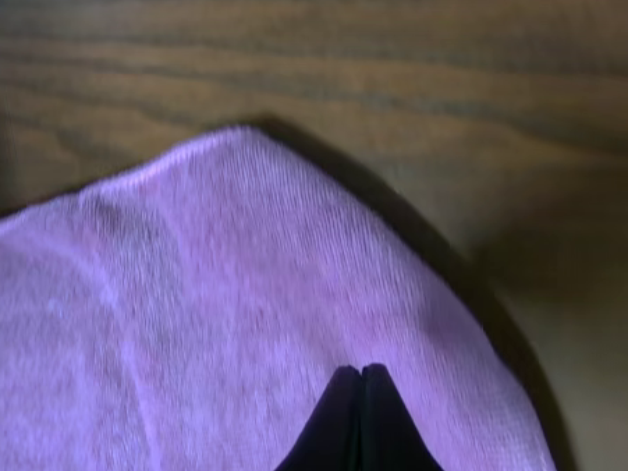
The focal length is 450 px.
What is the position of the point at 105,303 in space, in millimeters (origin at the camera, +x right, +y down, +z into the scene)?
(-80, 26, 182)

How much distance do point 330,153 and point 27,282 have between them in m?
0.144

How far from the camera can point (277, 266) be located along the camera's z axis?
0.496ft

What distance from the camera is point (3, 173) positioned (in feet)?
0.690

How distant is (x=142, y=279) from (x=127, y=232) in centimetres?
1.9

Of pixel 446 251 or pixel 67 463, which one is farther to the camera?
pixel 67 463

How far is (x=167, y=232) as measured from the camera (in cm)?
16.9

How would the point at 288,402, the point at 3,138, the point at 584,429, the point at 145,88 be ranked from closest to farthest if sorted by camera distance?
the point at 584,429
the point at 288,402
the point at 145,88
the point at 3,138

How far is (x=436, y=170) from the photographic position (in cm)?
13.4

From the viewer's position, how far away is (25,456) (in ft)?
0.675

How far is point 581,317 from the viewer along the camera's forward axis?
119 mm

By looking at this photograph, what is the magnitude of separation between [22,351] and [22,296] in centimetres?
2.4

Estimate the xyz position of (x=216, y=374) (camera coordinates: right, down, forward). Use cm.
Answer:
(-3.4, 4.9, 16.3)

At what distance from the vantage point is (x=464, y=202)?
131 millimetres

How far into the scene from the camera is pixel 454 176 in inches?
5.20

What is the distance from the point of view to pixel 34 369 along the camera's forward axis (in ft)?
0.657

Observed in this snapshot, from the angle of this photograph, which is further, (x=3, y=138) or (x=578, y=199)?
(x=3, y=138)

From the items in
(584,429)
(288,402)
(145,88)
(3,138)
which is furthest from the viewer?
(3,138)

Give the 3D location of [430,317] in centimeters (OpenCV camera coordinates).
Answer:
(3.5, 2.4, 13.1)

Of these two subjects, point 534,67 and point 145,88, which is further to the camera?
point 145,88

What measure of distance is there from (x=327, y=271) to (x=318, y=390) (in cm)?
4.0

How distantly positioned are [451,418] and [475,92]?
96 millimetres

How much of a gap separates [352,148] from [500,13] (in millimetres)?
59
